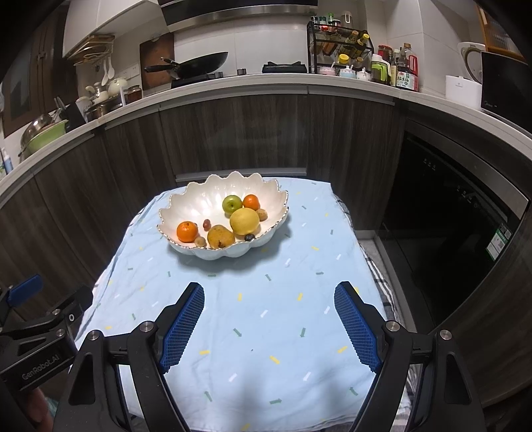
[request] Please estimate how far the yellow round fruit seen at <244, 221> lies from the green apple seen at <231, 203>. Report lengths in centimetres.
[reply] Somewhere around 7.9 centimetres.
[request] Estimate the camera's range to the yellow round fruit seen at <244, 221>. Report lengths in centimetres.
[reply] Its depth is about 40.4 centimetres.
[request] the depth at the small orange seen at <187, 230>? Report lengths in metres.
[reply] About 0.399 metres.
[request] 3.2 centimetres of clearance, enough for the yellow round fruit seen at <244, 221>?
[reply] no
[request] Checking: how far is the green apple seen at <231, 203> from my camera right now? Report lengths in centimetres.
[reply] About 45.9 centimetres from the camera.
